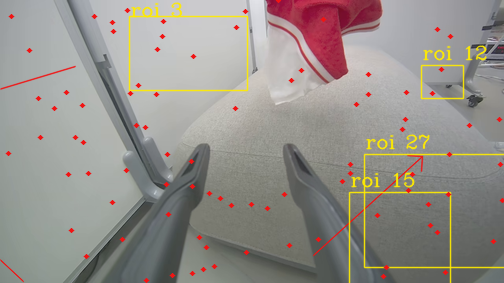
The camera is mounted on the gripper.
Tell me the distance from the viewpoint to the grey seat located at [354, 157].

The distance between the lens and the grey seat located at [354, 157] is 257 mm.

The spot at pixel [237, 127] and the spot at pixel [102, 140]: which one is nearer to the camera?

Between the spot at pixel [237, 127] and the spot at pixel [102, 140], the lens is nearest to the spot at pixel [237, 127].

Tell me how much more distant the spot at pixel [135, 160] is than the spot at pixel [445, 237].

The difference in camera distance, the spot at pixel [135, 160] minus the spot at pixel [445, 237], is 352 mm.

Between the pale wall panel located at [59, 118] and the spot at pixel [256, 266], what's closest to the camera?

In this photo, of the pale wall panel located at [59, 118] and the spot at pixel [256, 266], the one closer to the camera is the pale wall panel located at [59, 118].

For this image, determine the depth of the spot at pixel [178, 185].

Measured from the camera, the spot at pixel [178, 185] is 78 mm away.

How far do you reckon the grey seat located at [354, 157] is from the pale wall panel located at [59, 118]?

The real-world distance between the grey seat located at [354, 157] and the pale wall panel located at [59, 118] is approximately 570 mm.

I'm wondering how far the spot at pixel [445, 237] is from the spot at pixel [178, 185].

The Euclidean distance from the spot at pixel [178, 185] to the spot at pixel [445, 237] measures 315 mm.

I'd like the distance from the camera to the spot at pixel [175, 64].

The spot at pixel [175, 64] has a depth from the camera of 706 mm.

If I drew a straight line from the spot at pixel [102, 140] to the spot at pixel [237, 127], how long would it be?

The straight-line distance between the spot at pixel [102, 140] and the spot at pixel [237, 127] is 381 mm.

